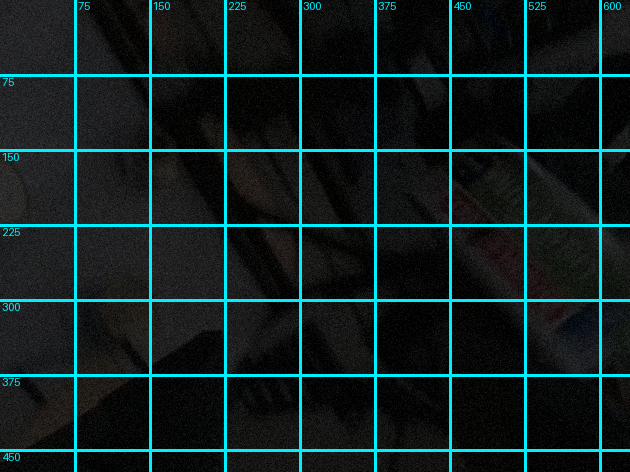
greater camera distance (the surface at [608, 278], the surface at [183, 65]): surface at [183, 65]
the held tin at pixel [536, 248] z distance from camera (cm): 21.0
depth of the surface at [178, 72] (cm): 90.2
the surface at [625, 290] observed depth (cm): 20.0
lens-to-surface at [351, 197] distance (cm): 122.0
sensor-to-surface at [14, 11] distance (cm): 69.3
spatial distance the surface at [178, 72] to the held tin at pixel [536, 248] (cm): 79.8
